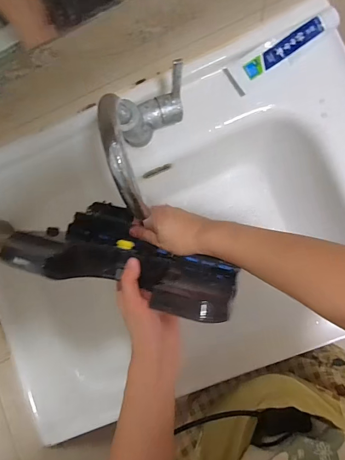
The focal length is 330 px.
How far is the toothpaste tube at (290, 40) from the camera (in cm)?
50.1
